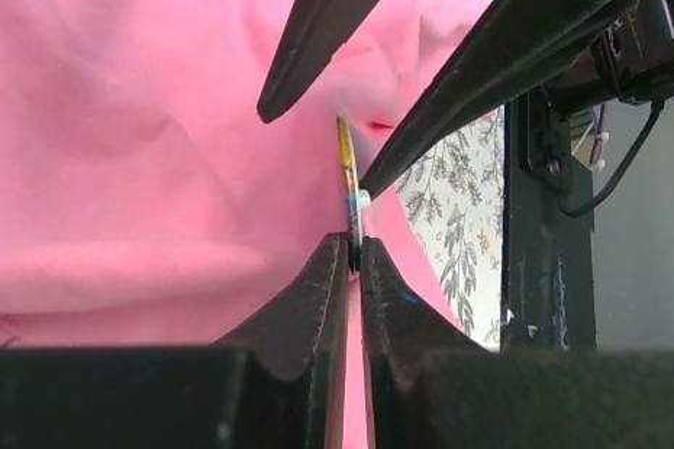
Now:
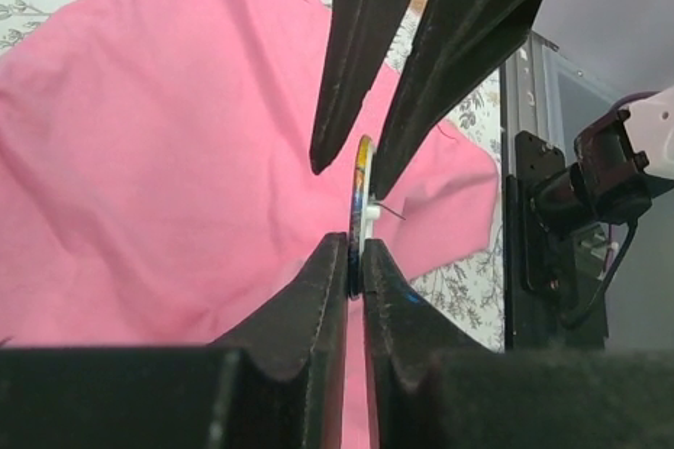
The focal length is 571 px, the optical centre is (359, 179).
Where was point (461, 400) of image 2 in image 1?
on the gripper
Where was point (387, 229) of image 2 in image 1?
[390, 70]
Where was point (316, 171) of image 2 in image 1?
moved
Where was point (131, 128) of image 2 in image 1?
out of view
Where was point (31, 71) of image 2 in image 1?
out of view
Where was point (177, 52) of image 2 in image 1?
out of view
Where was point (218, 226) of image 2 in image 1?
[176, 22]
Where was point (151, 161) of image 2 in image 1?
out of view
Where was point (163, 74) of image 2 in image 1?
out of view
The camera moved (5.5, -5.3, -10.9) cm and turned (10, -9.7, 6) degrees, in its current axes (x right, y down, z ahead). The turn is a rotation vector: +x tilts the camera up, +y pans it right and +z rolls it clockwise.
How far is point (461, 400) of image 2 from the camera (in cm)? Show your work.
Match in image 1: it moves with the camera, so can't triangulate
Estimated depth ≈ 4.3 cm
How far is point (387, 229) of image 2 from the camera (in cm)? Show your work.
Match in image 1: (390, 70)
Lens distortion: small
Corrected for the turn = (390, 70) rotated by (-10, 9.7, -6) degrees = (481, 162)
Disparity in x = 481 − 387 = 94 px
Pixels from centre = 481 − 359 = 122 px
Depth = (focal length × move right − pixels from centre × move ahead) ÷ disparity = (571 × 5.5 − 122 × (-10.9)) ÷ 94 = (3140.5 − (-1329.8)) ÷ 94 = 4470.3 ÷ 94 = 47.6 cm
